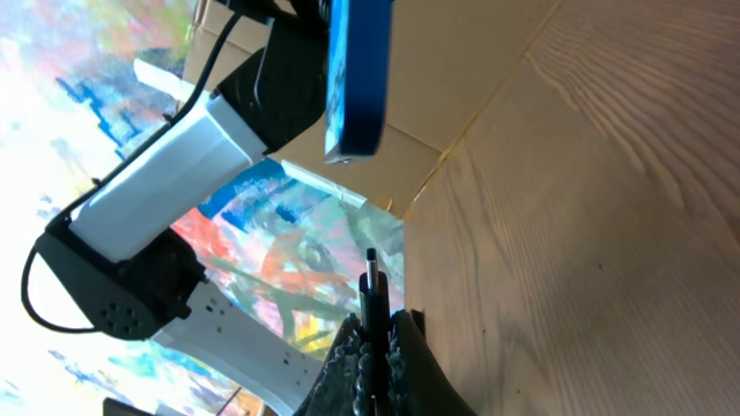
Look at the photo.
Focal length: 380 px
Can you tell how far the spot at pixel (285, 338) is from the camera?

Roughly 133.5cm

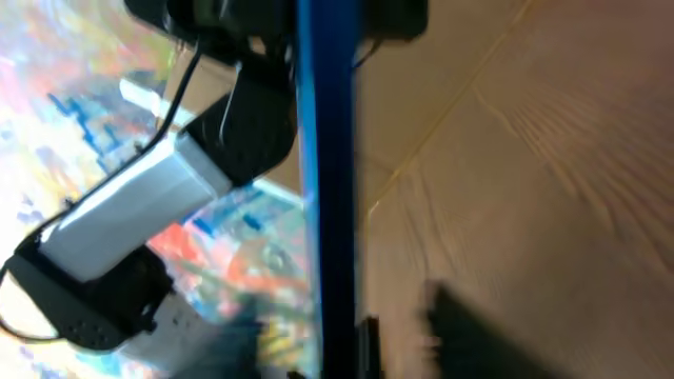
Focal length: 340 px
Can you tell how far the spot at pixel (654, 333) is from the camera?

Roughly 25.0cm

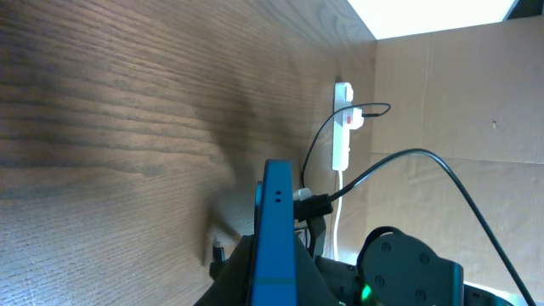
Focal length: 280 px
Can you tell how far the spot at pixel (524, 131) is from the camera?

Roughly 78.9cm

